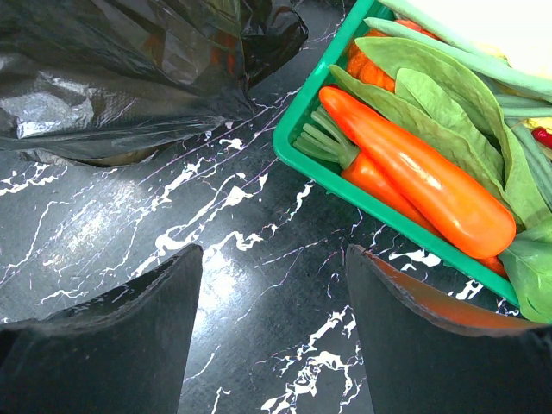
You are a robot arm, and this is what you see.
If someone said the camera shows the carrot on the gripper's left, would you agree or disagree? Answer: disagree
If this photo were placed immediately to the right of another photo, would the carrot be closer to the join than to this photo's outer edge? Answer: no
